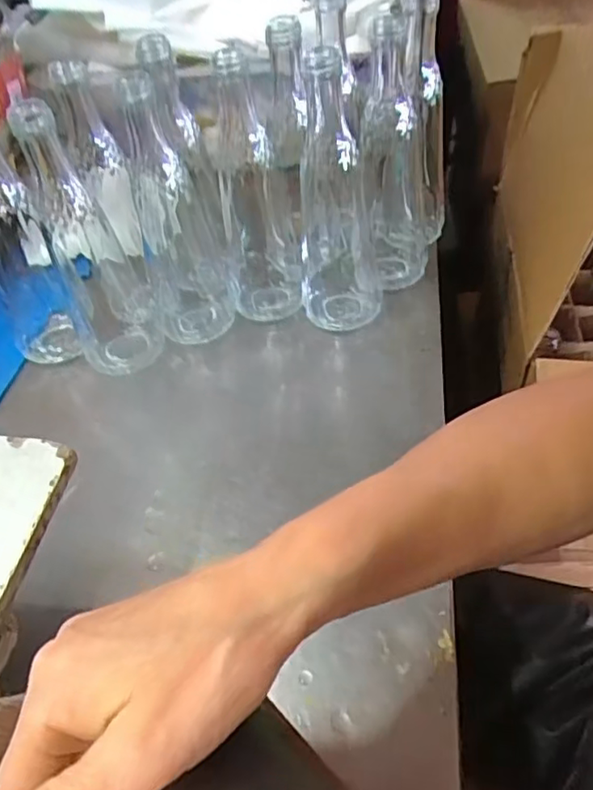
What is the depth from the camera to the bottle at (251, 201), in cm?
50.2
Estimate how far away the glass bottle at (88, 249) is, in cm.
46.8
